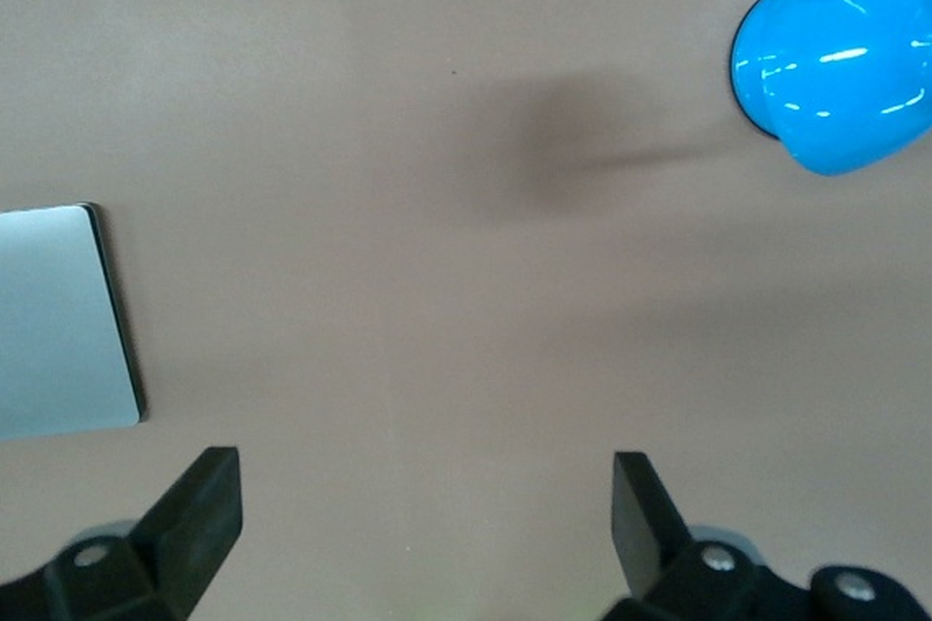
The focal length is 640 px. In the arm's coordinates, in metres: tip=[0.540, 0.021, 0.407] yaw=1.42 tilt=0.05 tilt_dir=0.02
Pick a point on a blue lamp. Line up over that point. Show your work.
Blue lamp: at (860, 49)
Where the gripper would land: (453, 223)
Error right in the picture ≈ 0.207 m
Error up in the picture ≈ 0.121 m
Picture right, in the arm's axes = (cos(yaw), sin(yaw)) = (cos(1.42), sin(1.42)) = (0.150, 0.989)
Picture up, in the arm's axes = (-sin(yaw), cos(yaw)) = (-0.989, 0.150)
Move = error right · picture right + error up · picture up = 0.207 · (0.150, 0.989) + 0.121 · (-0.989, 0.150) = (-0.089, 0.223) m
New position = tip + move = (0.540, 0.021) + (-0.089, 0.223) = (0.451, 0.244) m
Distance to move = √((-0.089)² + 0.223²) = 0.240 m
Already lined up (within 0.02 m)? 0.240 ≥ 0.02, so no
